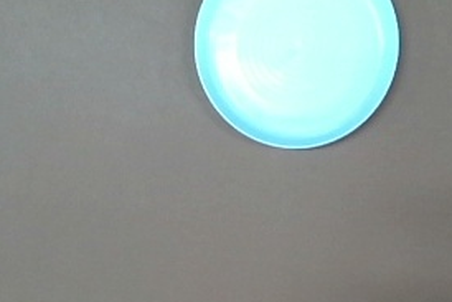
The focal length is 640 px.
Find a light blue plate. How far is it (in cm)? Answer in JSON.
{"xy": [297, 27], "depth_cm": 58.7}
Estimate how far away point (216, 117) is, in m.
0.61
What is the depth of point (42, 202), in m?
0.63
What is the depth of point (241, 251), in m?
0.63
